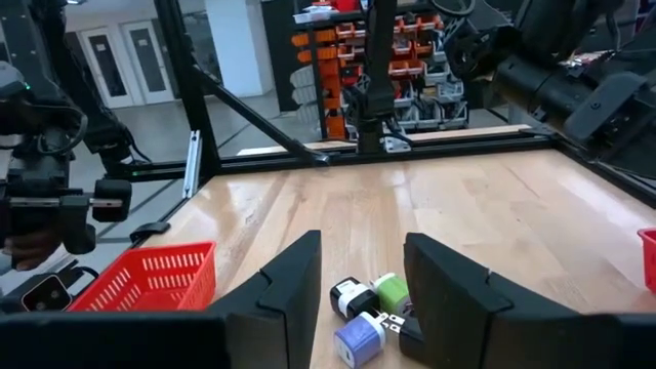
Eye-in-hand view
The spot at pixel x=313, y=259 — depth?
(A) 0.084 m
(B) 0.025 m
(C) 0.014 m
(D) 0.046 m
(A)
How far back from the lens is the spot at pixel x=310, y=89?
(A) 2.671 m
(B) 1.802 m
(A)
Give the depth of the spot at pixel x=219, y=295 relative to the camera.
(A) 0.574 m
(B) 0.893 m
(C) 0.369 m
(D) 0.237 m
(C)
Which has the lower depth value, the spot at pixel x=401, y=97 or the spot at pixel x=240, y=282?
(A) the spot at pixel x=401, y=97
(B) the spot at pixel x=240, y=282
(B)
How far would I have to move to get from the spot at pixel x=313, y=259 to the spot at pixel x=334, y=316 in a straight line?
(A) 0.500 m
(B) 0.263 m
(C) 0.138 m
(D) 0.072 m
(B)
